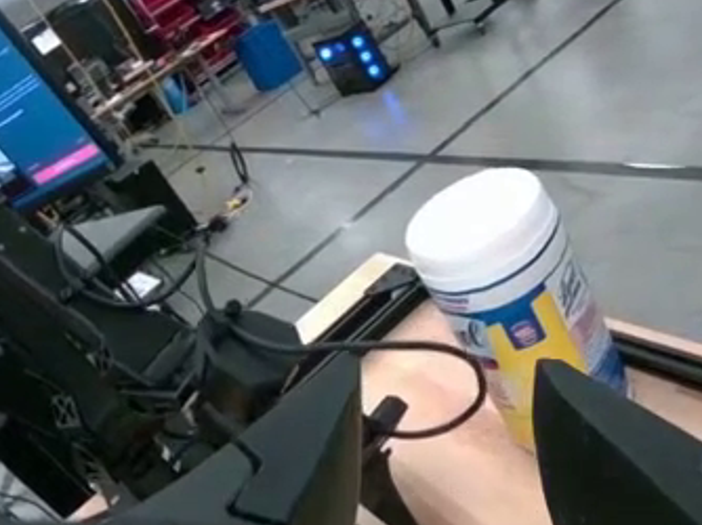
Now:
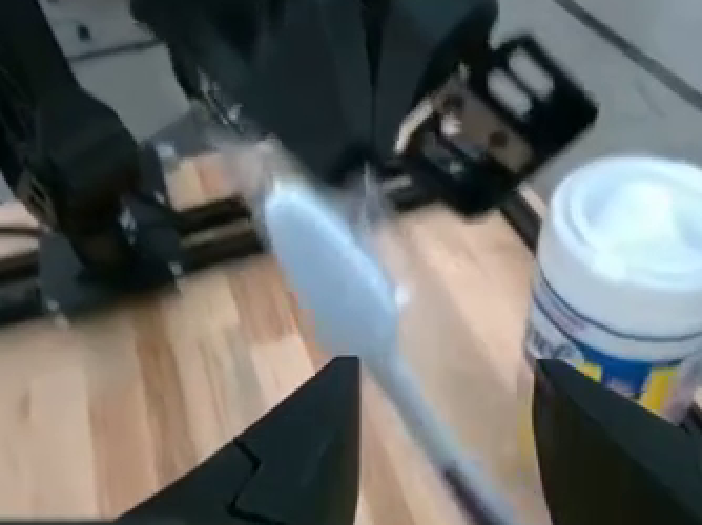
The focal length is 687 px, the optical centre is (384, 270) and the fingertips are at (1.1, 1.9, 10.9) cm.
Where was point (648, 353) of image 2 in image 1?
[516, 290]
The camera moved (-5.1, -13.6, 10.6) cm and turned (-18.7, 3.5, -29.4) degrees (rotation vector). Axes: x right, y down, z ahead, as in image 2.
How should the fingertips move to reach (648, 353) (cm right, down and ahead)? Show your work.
Match in image 1: (516, 290)
Lens distortion: small
With the camera's turn undone = (516, 290) rotated by (18.7, -3.5, 29.4) degrees = (508, 125)
Parallax in y = 125 − 353 = -228 px
Pixels from centre = 125 − 270 = -145 px
Depth = (focal length × move down − pixels from centre × move ahead) ÷ parallax = (687 × (-13.6) − (-145) × 10.6) ÷ (-228) = (-9343.2 − (-1537)) ÷ (-228) = -7806.2 ÷ (-228) = 34.2 cm
Right of the camera = (x − centre x) × depth ÷ focal length = (648 − 384) × 34.2 ÷ 687 = 13.1 cm
Down from the camera = (y − centre y) × depth ÷ focal length = (353 − 270) × 34.2 ÷ 687 = 4.1 cm
Offset = (right, down, depth) − fingertips = (13.1, 4.1, 34.2) − (1.1, 1.9, 10.9) = (12.0, 2.2, 23.3) cm
Between the fingers? no
